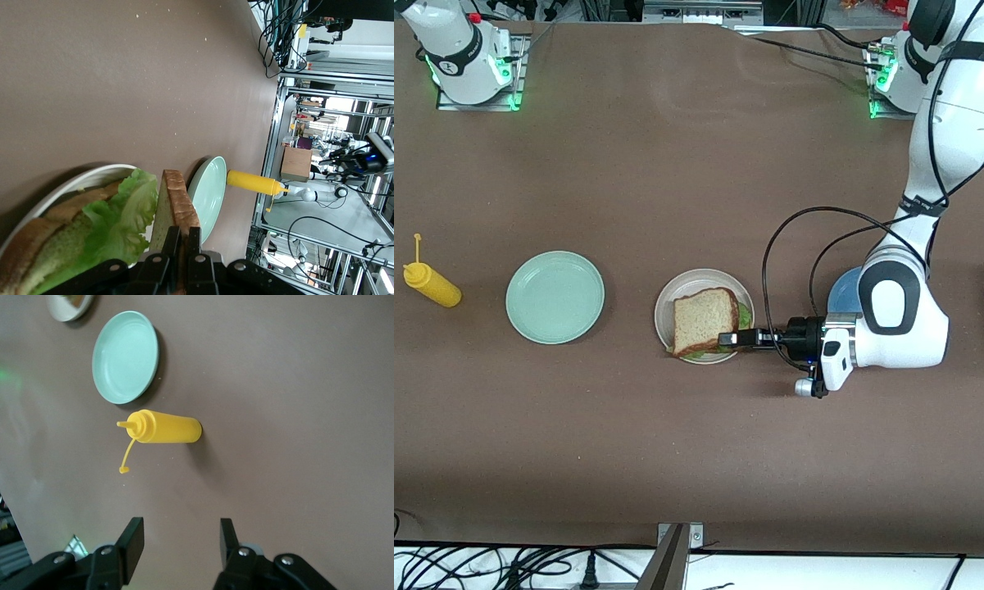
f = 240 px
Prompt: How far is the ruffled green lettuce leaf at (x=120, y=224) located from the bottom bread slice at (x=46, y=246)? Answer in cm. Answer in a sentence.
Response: The ruffled green lettuce leaf at (x=120, y=224) and the bottom bread slice at (x=46, y=246) are 6.3 cm apart.

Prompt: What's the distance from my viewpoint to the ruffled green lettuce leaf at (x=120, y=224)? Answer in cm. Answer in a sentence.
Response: From the viewpoint of this photo, the ruffled green lettuce leaf at (x=120, y=224) is 21.9 cm away.

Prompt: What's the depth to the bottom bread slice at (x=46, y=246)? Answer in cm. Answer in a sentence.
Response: The bottom bread slice at (x=46, y=246) lies at roughly 16.6 cm from the camera.

